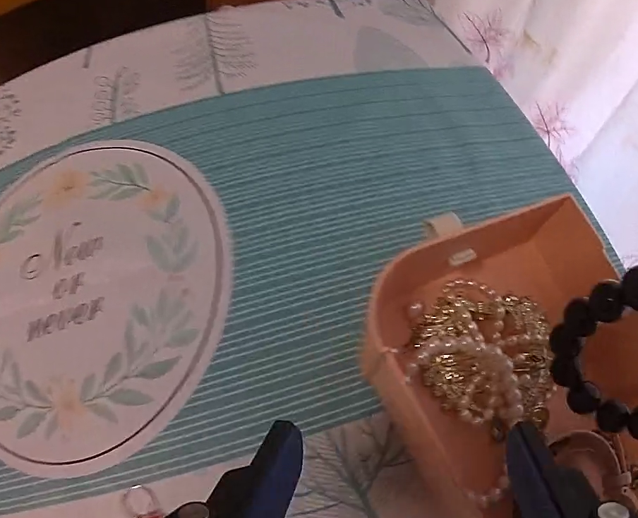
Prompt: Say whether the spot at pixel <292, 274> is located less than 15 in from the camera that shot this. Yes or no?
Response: yes

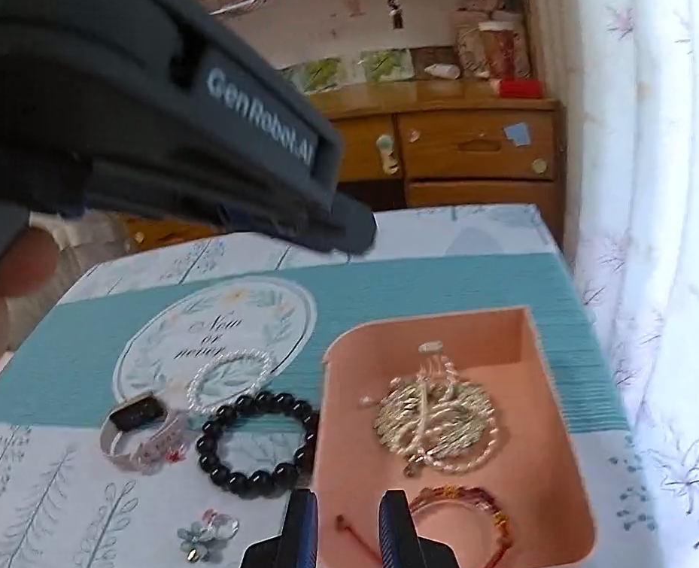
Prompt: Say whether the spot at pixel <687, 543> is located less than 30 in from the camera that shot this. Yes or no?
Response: yes

